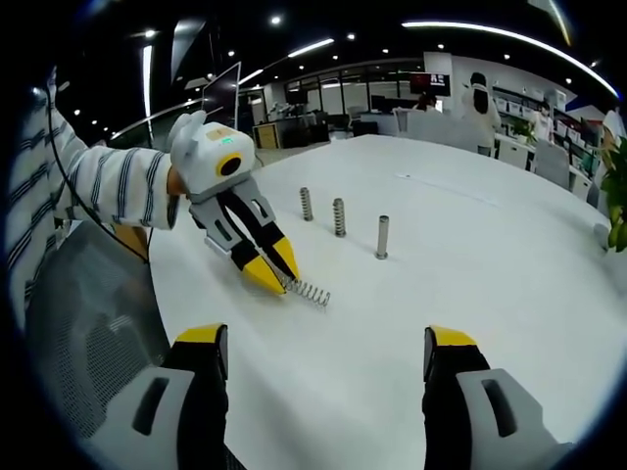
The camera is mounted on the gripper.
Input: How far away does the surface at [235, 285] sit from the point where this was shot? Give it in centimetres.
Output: 25.2 centimetres
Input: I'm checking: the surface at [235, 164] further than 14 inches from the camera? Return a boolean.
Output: false
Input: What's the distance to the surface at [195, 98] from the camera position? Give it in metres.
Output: 4.068 metres
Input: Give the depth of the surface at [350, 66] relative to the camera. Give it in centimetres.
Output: 403.4 centimetres
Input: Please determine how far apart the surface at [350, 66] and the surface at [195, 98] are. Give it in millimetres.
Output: 4381 millimetres
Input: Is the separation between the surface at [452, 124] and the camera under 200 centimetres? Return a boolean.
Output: true
